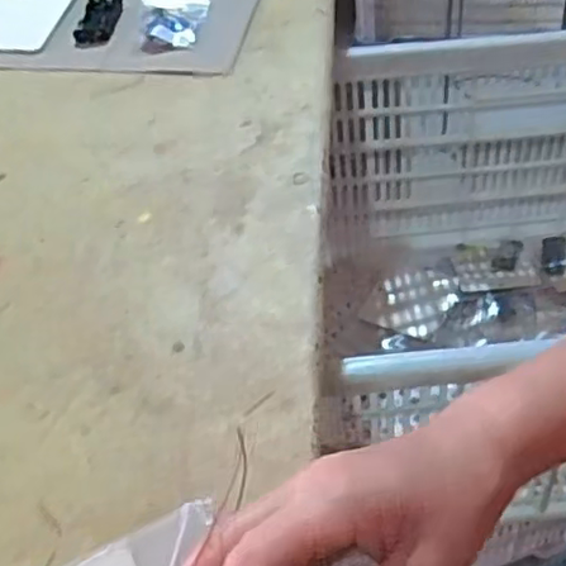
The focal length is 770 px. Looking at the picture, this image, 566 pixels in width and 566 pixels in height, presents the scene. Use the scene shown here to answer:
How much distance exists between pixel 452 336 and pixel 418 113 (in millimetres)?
268

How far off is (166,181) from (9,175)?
116 millimetres

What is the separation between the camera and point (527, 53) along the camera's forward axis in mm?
804

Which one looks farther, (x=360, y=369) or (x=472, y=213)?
(x=472, y=213)

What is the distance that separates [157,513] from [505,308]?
24.73 inches

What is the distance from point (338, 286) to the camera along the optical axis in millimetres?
1021

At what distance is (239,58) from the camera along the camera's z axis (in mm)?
644

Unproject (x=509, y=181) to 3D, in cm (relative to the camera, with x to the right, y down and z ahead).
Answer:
(28.4, -12.7, 93.2)

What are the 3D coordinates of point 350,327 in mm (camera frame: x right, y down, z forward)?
(84, 53, 936)

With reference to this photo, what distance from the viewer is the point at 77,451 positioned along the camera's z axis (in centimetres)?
41.0

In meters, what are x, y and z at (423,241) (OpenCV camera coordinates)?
(0.187, -0.056, 0.999)

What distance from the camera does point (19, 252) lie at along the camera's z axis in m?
0.507

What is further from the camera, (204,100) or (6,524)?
(204,100)

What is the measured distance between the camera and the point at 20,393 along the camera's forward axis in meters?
0.439

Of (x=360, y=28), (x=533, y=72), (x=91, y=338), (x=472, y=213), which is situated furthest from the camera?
(x=360, y=28)

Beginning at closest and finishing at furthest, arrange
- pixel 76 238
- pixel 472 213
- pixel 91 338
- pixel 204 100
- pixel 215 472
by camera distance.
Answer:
pixel 215 472 → pixel 91 338 → pixel 76 238 → pixel 204 100 → pixel 472 213

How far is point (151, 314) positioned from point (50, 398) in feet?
0.235

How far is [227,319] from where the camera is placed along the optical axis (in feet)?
1.504

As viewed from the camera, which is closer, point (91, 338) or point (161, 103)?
point (91, 338)

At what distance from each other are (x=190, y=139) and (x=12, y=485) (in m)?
0.275

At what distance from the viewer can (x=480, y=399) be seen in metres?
0.339

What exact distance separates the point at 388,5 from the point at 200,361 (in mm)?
1681

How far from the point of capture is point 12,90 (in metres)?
0.641
